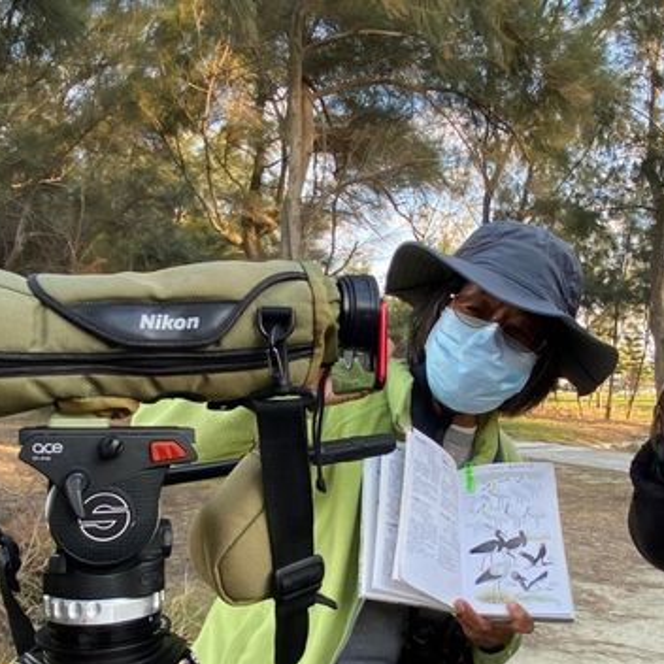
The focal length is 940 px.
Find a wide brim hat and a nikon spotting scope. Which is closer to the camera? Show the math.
Wide brim hat: at (515, 285), depth: about 125.3 cm
Nikon spotting scope: at (61, 332), depth: about 66.1 cm
Depths: 66.1 < 125.3
Closer: nikon spotting scope
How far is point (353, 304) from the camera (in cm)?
74.1
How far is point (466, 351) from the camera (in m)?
1.279
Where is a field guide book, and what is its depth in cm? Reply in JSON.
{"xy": [463, 534], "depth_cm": 119.4}
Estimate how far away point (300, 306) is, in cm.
70.9
